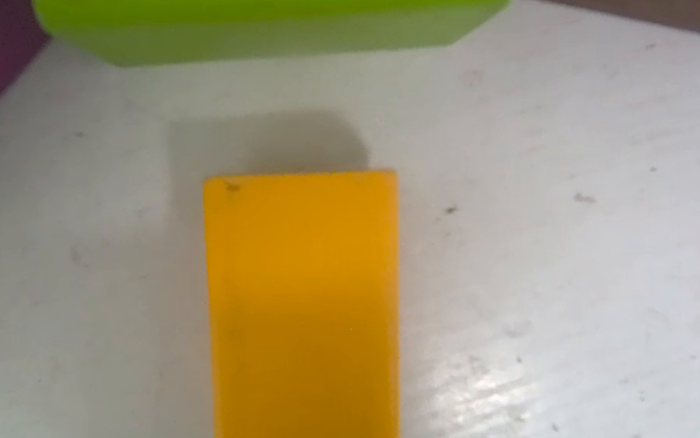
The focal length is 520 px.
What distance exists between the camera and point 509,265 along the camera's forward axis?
0.100 meters

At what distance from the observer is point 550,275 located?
0.329 ft

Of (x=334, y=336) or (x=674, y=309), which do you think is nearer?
(x=334, y=336)

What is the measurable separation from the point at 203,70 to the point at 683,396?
107 mm

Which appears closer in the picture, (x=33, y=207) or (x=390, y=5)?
(x=390, y=5)

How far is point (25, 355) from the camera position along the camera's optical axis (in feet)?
0.308

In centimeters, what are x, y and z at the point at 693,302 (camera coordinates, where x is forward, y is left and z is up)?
(10.3, -6.4, -1.4)

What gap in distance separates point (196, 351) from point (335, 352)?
33 millimetres

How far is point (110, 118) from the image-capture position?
0.297ft

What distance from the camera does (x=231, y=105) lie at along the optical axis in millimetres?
92

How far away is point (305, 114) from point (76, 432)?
7.1 centimetres

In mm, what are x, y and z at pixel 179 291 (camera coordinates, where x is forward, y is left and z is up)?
(95, 32, -13)

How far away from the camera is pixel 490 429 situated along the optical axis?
10.3 cm

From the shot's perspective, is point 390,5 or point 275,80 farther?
point 275,80

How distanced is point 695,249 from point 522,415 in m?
0.043

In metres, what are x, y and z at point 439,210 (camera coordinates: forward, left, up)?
(0.097, -0.016, 0.001)

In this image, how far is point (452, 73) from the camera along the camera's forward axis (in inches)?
3.72

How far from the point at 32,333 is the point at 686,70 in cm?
12.8

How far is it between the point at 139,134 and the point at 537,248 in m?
0.076

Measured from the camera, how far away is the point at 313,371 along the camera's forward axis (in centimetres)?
7.9

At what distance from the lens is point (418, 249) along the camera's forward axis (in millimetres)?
98
